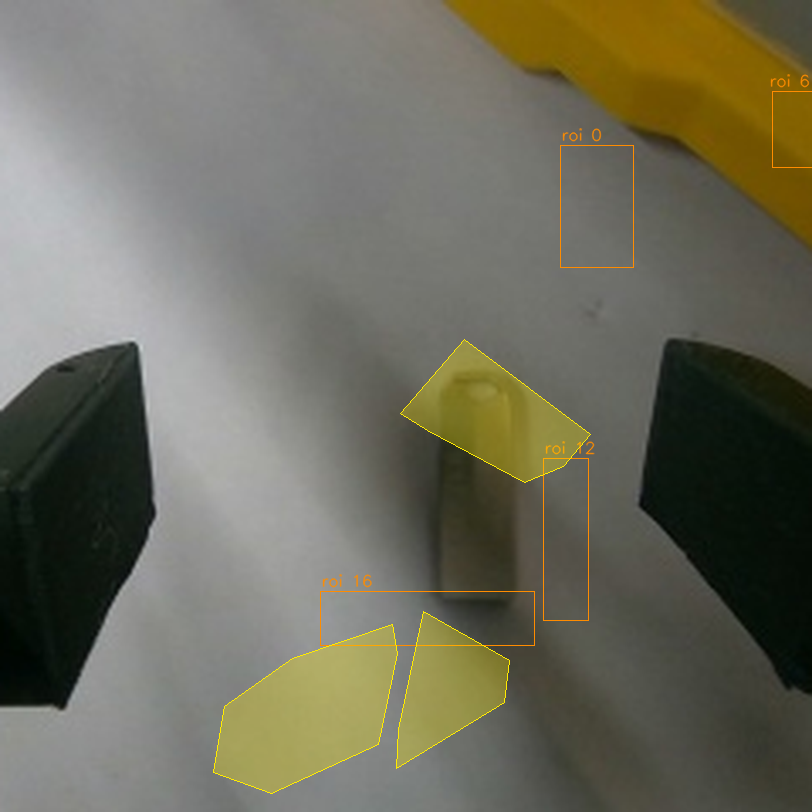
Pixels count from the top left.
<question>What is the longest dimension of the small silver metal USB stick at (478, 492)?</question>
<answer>1.5 inches</answer>
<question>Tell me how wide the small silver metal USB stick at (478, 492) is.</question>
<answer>0.5 inches</answer>
